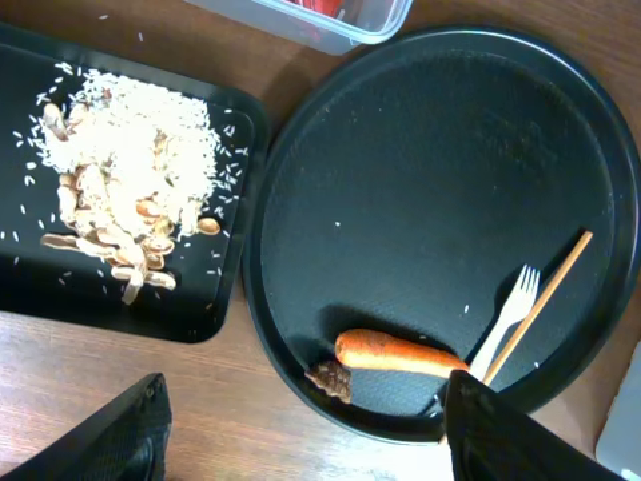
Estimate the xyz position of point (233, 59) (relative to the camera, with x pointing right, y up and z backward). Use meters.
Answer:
(-0.067, 0.137, -0.327)

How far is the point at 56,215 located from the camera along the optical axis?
320 millimetres

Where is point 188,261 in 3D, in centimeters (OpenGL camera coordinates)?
(-10.6, -1.7, -34.6)

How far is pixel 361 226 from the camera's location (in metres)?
0.366

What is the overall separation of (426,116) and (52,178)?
0.294m

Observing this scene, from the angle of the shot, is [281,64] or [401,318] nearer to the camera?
[281,64]

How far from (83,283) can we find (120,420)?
0.993 feet

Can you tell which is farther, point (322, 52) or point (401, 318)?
point (401, 318)

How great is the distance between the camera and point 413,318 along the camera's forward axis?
0.392 metres

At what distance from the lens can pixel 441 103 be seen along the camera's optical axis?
35.8cm

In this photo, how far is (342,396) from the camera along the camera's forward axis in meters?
0.372

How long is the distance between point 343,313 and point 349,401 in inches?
3.05

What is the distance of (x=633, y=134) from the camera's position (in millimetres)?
404

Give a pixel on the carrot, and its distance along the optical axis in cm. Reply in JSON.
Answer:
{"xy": [397, 354], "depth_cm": 37.3}

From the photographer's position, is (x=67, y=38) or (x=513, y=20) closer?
(x=67, y=38)

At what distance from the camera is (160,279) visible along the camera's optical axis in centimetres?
34.1

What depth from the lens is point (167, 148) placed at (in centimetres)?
32.2

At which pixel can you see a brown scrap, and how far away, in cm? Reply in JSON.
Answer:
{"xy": [330, 381], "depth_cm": 36.9}

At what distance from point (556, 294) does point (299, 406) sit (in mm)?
263
